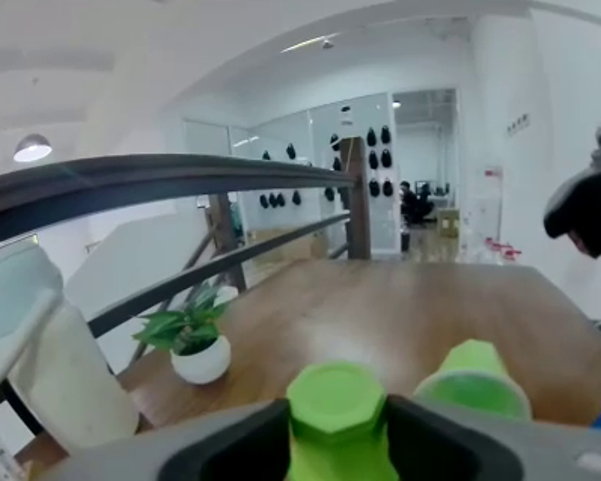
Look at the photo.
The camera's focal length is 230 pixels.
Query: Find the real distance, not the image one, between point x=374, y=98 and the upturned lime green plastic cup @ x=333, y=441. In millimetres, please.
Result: ~3782 mm
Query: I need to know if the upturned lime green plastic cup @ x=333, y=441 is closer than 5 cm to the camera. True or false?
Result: False
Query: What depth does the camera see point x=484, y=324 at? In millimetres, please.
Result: ~217 mm
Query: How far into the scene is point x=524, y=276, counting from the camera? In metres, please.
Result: ~0.317 m
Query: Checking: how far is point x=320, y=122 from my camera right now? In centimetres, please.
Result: ~344.0 cm
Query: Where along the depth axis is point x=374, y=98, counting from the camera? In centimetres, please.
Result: ~302.0 cm
